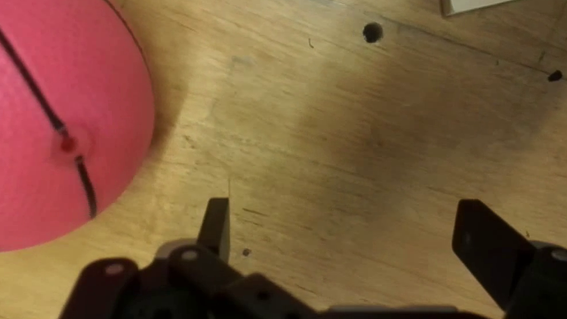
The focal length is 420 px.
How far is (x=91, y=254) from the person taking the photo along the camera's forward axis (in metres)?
0.240

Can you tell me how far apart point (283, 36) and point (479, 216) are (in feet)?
0.402

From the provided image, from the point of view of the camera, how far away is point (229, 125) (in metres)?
0.221

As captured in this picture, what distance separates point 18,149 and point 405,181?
0.176m

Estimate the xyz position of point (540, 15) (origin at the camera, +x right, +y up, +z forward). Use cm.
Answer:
(12.1, 6.8, 20.5)

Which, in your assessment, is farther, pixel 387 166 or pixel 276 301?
pixel 387 166

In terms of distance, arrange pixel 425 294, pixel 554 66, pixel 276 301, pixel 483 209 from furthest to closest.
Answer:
1. pixel 425 294
2. pixel 554 66
3. pixel 483 209
4. pixel 276 301

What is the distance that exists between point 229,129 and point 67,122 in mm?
89

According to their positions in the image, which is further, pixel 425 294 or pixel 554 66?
pixel 425 294

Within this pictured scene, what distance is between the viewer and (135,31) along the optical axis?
0.213 m

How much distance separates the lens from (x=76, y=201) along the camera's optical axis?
166 millimetres

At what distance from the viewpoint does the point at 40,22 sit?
13.6cm

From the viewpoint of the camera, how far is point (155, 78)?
218 millimetres

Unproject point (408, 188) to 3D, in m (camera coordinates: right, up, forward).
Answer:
(0.065, -0.015, 0.225)

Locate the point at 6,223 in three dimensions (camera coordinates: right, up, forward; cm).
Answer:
(-10.3, -2.4, 15.2)

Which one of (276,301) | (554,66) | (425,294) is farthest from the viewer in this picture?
(425,294)

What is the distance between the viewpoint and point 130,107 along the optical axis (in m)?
0.170

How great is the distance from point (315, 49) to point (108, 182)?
11.7 centimetres

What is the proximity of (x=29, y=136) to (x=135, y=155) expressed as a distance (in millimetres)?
49

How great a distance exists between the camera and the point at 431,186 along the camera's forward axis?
22.4 cm

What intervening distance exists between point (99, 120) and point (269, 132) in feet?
0.293

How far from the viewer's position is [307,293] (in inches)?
9.43

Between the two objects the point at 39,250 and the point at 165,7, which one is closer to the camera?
the point at 165,7
